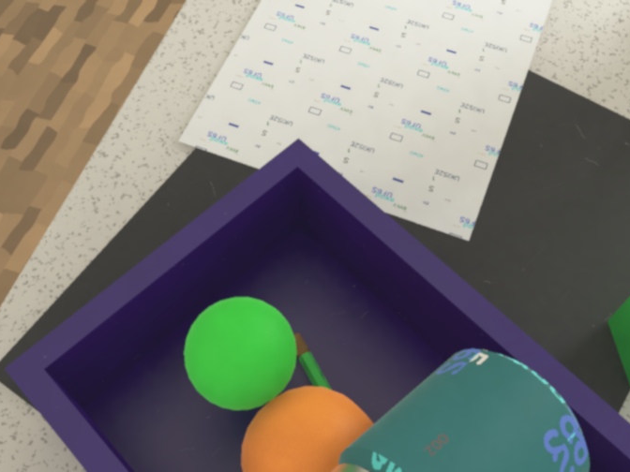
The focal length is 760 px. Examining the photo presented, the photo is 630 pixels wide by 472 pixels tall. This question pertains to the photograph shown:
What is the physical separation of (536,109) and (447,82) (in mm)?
66

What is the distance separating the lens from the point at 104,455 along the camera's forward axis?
0.355 m

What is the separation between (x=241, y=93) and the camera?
550 mm

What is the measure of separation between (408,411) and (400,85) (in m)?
0.297

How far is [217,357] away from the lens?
361 millimetres

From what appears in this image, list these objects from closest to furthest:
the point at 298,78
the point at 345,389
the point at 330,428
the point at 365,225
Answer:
the point at 330,428, the point at 365,225, the point at 345,389, the point at 298,78

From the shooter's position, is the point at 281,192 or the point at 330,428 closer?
the point at 330,428

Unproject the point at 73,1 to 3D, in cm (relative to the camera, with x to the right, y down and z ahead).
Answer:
(-50.3, -48.9, 158.1)

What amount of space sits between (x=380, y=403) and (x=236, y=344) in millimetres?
119

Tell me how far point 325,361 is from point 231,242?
9.1 cm

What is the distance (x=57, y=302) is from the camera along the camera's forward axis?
0.473 m

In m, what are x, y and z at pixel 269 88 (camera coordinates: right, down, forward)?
(-0.033, -0.107, 0.552)

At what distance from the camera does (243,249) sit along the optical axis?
0.453m

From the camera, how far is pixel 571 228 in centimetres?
49.9

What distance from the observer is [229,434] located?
0.432 m

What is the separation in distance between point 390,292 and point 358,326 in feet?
0.104

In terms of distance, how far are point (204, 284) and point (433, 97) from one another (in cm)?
22.2

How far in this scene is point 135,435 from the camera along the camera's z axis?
43.1 cm

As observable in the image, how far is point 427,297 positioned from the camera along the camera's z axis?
0.412 meters

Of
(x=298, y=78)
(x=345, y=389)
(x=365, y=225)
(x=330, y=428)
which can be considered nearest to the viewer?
(x=330, y=428)

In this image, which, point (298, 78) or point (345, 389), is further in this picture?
point (298, 78)

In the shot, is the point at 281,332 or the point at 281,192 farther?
the point at 281,192

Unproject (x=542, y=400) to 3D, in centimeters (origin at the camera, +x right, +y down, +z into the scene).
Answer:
(9.5, 6.8, 31.7)
